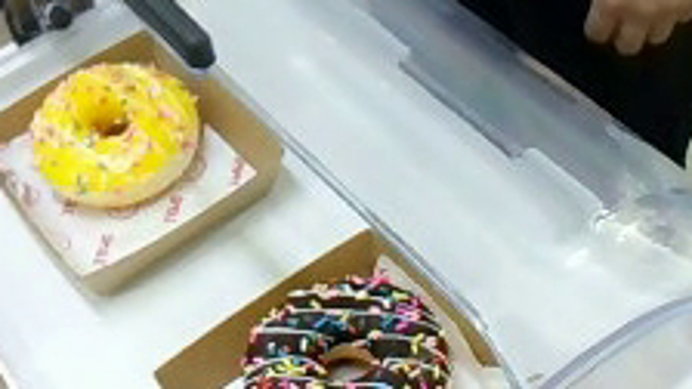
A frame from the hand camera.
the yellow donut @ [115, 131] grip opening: 9.5 centimetres.
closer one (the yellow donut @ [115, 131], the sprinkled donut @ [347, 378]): The sprinkled donut.
